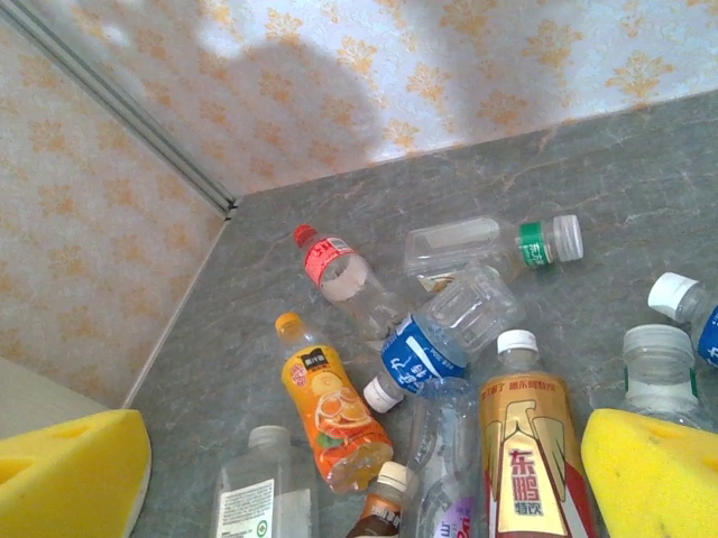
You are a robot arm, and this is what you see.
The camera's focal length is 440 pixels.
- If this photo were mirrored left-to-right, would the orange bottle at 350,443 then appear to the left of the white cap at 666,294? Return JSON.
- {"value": "no"}
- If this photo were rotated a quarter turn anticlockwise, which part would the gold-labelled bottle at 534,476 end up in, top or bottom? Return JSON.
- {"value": "top"}
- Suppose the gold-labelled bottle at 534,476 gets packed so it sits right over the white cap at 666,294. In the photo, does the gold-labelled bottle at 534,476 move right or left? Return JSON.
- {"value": "right"}
